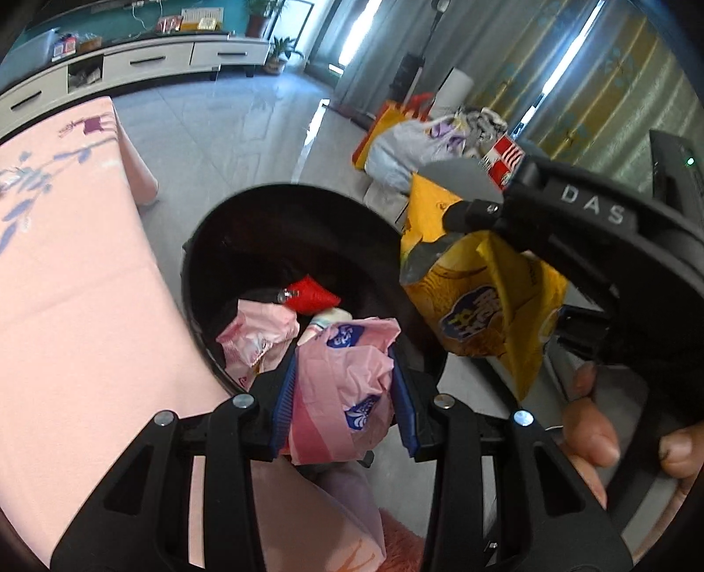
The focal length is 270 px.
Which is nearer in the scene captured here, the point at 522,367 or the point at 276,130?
the point at 522,367

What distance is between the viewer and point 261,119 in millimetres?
1180

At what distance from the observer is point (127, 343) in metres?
0.12

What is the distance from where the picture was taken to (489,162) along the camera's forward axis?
0.63 metres

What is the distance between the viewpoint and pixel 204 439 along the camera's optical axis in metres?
0.06

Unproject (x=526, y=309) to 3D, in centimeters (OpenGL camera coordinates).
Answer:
(7.9, -1.1, -9.6)

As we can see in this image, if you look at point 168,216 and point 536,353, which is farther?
point 168,216

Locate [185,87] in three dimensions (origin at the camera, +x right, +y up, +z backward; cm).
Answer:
(-99.6, 124.7, -116.3)

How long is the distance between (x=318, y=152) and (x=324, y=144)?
0.357 ft

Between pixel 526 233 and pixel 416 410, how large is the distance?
0.07m

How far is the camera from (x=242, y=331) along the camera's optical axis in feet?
0.92

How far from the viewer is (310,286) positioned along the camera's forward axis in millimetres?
333

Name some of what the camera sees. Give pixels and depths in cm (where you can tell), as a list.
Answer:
- crumpled pink wrapper (348, 374): 10.0 cm
- pink-clothed table (66, 286)
- round black trash bin (247, 216): 22.8 cm
- red packet (313, 295): 32.9 cm

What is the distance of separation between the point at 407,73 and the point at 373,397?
1.78 m

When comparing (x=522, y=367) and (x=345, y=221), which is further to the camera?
(x=345, y=221)

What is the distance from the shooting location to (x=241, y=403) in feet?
0.24

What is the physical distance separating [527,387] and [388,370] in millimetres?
88

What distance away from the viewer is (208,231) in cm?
18.5
